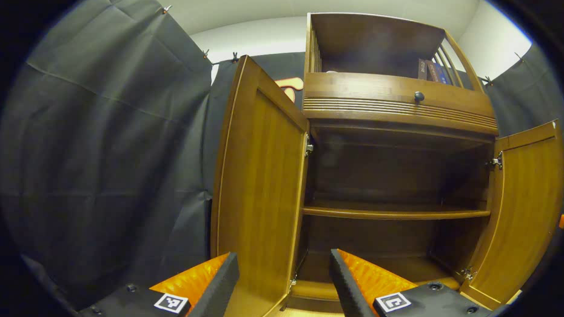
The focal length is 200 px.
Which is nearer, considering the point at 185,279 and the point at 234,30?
the point at 185,279

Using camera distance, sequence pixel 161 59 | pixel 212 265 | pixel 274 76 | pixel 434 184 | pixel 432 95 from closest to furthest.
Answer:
1. pixel 212 265
2. pixel 432 95
3. pixel 434 184
4. pixel 161 59
5. pixel 274 76

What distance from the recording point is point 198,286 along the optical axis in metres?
0.08

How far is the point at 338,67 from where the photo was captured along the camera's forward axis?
82.9 cm

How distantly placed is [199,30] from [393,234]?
9.738ft

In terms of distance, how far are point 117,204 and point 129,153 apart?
9.39 inches

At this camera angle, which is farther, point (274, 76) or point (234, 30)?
point (234, 30)

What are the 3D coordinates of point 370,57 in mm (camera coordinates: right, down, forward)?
(432, -564, 758)

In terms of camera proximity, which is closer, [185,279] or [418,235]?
[185,279]

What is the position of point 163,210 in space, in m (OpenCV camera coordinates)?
(-0.571, 0.275, 0.777)

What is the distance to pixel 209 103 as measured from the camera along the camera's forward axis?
3.684ft

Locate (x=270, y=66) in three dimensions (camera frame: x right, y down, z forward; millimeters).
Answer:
(-69, -664, 1101)

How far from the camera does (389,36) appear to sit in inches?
22.45

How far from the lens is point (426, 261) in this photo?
522 mm

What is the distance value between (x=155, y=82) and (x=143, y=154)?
14.69 inches

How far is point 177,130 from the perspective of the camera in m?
0.88

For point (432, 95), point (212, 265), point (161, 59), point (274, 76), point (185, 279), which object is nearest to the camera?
point (185, 279)

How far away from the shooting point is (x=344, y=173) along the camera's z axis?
742mm

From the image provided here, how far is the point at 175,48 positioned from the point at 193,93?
33.5 centimetres

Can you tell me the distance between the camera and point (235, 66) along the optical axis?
120.2 cm

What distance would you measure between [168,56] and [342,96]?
860 millimetres

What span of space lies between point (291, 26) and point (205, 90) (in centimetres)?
107.5

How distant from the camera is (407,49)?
1.994ft
